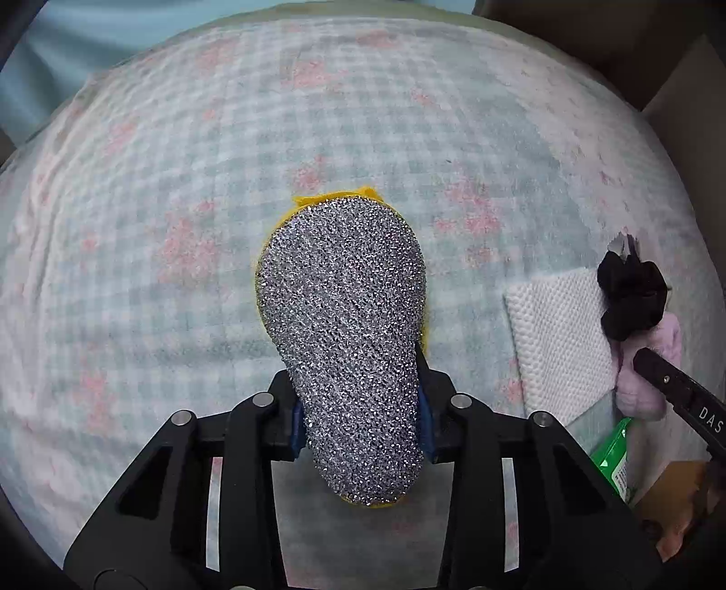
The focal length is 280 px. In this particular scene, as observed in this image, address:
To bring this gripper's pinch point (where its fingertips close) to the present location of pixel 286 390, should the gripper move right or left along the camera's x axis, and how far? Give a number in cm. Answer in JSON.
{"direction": "left", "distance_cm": 2.6}

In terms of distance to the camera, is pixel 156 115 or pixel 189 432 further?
pixel 156 115

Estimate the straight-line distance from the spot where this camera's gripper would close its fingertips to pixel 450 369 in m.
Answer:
0.043

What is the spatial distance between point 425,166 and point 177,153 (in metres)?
0.161

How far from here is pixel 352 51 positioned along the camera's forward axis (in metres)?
0.183

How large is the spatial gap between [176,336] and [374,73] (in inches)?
8.78

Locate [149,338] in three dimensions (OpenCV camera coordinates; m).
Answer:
(-0.110, 0.030, 0.111)

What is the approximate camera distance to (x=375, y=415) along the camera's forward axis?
0.257 ft

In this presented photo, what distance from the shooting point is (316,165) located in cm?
14.7

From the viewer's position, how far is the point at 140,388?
10.3 centimetres

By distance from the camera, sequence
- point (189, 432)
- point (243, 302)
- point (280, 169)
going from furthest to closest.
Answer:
1. point (280, 169)
2. point (243, 302)
3. point (189, 432)

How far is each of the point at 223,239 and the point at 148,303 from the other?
55mm

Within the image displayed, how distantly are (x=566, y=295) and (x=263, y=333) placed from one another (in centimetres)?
17.4

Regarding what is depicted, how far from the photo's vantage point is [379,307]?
0.089 meters

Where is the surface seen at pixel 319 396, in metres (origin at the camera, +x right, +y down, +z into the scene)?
(-0.014, 0.036, 0.081)

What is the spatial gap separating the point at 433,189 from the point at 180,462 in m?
0.166

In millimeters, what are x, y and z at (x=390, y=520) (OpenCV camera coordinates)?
(14, 120, 100)

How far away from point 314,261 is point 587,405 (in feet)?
0.607

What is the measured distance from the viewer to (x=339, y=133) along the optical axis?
155 mm

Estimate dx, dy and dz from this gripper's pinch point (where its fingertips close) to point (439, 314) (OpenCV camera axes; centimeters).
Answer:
(3.7, -1.8, 0.2)

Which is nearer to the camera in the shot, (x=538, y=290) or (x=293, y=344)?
(x=293, y=344)

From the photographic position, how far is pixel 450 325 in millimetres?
131

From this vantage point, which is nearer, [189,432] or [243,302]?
[189,432]

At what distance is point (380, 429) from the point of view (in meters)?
0.077

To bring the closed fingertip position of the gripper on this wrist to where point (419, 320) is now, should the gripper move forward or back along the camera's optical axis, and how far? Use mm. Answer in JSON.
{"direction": "back", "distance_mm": 34}

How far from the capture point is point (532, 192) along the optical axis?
16.2 centimetres

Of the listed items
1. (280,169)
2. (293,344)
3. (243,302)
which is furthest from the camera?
(280,169)
